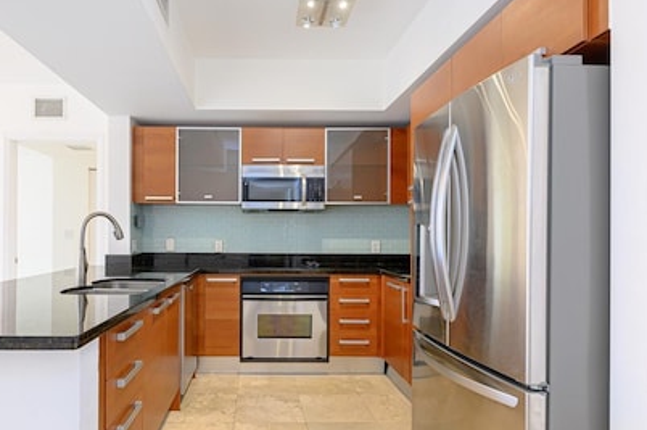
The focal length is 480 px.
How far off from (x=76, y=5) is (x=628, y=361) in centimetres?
242

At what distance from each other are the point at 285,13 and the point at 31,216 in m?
5.24

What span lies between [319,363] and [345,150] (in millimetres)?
1916

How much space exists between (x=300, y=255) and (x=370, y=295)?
88 cm

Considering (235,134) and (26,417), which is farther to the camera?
(235,134)

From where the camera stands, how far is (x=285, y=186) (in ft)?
14.2

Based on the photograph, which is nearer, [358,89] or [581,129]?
[581,129]

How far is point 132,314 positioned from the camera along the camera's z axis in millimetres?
1805

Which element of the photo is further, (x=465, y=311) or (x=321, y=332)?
(x=321, y=332)

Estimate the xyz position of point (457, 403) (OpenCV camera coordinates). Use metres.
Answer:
(0.52, 0.75, 1.96)

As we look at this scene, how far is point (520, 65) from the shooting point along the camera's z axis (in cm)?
162

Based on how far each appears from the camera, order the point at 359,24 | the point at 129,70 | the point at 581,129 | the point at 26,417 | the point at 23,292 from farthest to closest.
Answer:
the point at 359,24 > the point at 129,70 > the point at 23,292 > the point at 581,129 > the point at 26,417

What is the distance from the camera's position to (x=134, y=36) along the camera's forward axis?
2377mm

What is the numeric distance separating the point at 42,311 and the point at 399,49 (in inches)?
123

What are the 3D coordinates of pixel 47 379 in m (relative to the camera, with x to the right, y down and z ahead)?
(-0.79, 0.47, 1.25)

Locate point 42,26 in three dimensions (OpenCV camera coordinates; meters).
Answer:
(-1.37, -0.92, 2.19)

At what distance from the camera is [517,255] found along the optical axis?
1608 mm

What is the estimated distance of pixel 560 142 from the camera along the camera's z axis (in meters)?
1.58

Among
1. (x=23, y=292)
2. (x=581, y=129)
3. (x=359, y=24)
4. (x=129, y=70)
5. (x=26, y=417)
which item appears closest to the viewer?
(x=26, y=417)

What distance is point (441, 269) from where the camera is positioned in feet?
6.54

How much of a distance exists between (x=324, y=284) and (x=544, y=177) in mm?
2753

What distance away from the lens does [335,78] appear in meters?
4.16

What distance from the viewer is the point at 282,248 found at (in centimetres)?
472
